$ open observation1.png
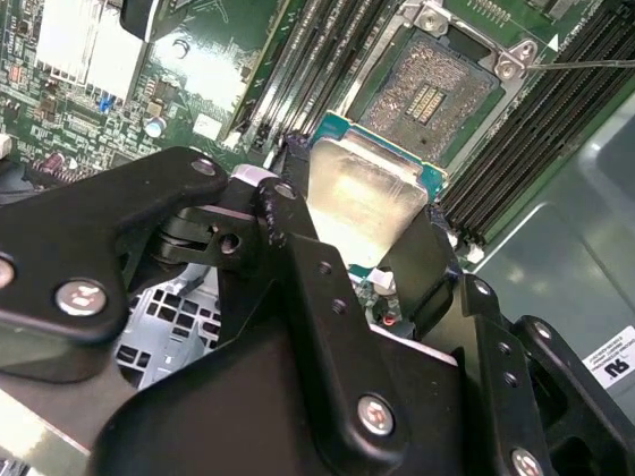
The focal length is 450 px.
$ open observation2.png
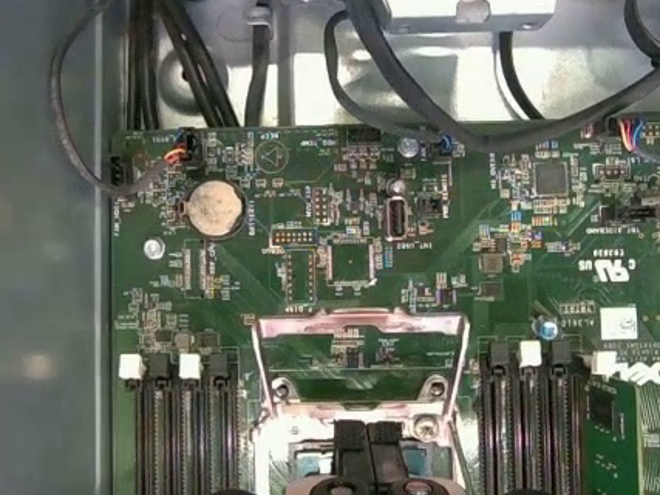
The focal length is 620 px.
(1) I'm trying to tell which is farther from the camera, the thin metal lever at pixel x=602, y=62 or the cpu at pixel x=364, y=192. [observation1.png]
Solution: The thin metal lever.
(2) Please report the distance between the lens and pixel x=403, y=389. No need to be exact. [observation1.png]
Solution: 3 inches.
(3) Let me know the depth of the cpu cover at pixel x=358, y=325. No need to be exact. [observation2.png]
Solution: 9 inches.
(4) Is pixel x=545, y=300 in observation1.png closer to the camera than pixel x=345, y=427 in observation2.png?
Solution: No.
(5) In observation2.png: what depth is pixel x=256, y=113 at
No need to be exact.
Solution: 9 inches.
